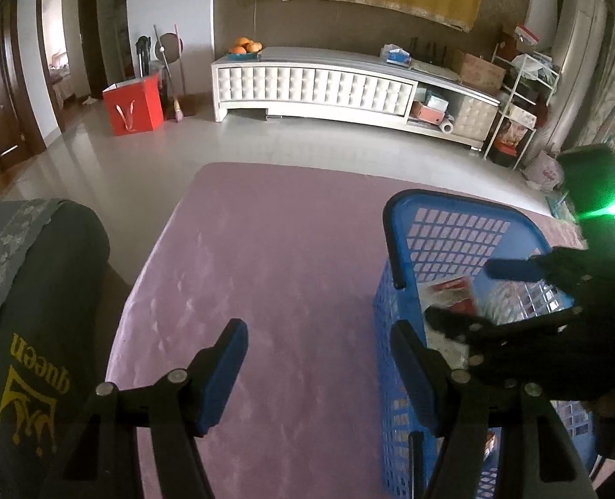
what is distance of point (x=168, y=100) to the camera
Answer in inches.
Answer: 57.4in
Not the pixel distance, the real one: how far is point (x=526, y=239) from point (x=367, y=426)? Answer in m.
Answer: 0.239m
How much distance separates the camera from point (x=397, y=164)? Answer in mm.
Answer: 1253mm
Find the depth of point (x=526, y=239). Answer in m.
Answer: 0.201m
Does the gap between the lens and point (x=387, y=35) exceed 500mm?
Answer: Yes
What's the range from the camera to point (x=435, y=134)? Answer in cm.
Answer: 141.9cm
